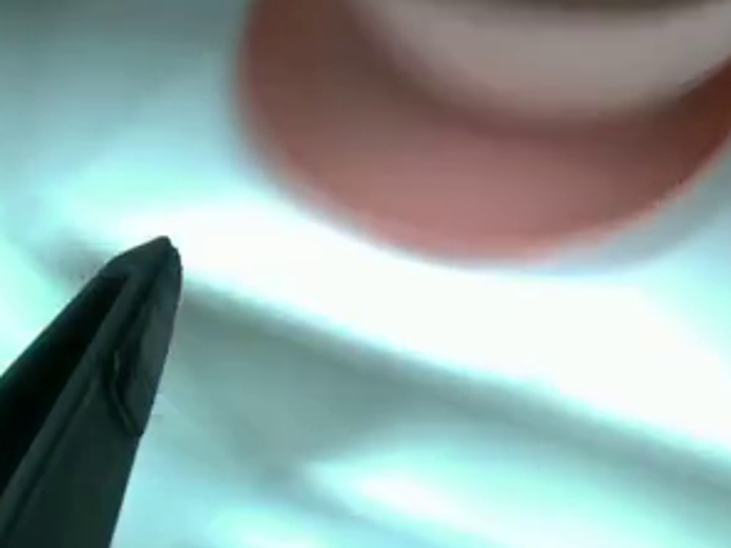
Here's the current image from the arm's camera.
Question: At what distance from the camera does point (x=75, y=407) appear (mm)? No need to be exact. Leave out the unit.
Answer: 89

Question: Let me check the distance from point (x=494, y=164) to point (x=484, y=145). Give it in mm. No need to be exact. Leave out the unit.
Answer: 8

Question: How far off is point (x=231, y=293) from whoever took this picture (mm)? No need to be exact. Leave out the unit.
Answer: 251

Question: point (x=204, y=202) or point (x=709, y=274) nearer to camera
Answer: point (x=709, y=274)

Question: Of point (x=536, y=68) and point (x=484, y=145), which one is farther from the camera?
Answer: point (x=484, y=145)

